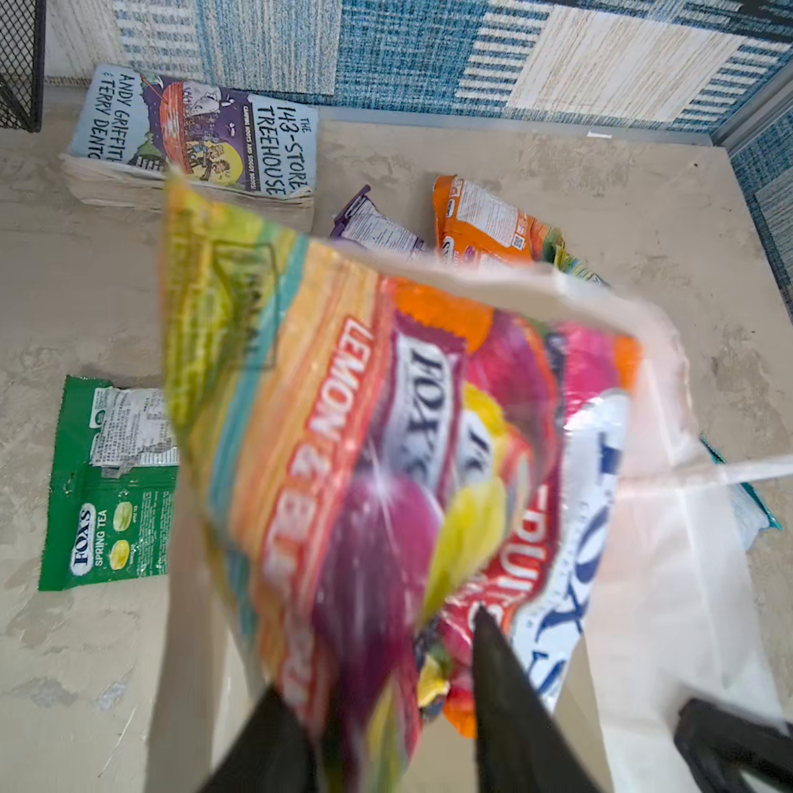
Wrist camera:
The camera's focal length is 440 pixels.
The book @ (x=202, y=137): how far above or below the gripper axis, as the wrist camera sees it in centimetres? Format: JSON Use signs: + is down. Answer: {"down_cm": -9.4}
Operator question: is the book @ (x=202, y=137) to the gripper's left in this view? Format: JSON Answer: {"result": true}
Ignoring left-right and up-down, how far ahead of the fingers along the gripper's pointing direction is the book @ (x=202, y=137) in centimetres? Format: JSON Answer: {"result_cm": 38.7}
